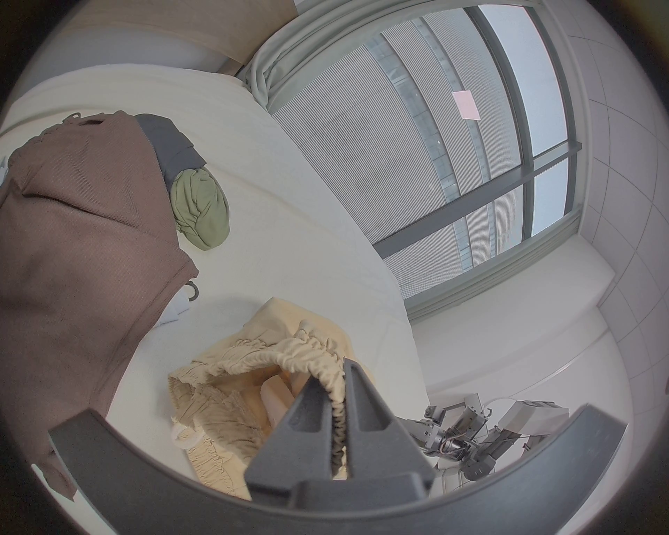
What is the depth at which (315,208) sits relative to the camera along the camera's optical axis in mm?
687

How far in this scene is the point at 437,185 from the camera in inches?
47.12

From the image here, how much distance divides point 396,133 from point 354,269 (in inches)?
37.14

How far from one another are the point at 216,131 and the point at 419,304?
6.583ft

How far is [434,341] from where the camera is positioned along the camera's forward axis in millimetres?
1795

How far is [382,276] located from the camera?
116.0 centimetres

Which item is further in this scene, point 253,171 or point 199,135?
point 253,171

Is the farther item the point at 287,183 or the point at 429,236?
the point at 429,236

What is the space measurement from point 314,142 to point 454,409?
8.953 feet

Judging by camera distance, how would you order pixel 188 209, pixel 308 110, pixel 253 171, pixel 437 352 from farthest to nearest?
1. pixel 437 352
2. pixel 308 110
3. pixel 253 171
4. pixel 188 209

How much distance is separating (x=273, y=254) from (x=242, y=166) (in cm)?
24.3

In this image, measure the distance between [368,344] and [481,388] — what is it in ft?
6.16

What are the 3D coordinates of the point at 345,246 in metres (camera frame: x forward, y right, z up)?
(0.791, 0.050, 0.095)

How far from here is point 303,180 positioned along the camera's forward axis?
71.2 centimetres

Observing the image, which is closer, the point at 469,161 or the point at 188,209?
the point at 188,209

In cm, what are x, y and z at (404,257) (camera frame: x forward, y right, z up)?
(155.5, 63.1, 9.0)

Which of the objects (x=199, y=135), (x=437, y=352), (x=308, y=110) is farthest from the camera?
(x=437, y=352)

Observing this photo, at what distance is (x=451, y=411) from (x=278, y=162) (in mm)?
2522

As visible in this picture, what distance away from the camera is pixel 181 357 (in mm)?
141

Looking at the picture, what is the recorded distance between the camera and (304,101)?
2.663 feet

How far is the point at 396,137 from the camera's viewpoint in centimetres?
97.3

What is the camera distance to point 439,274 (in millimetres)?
1707

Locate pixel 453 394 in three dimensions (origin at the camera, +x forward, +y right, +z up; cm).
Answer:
(143.5, 126.2, -133.5)
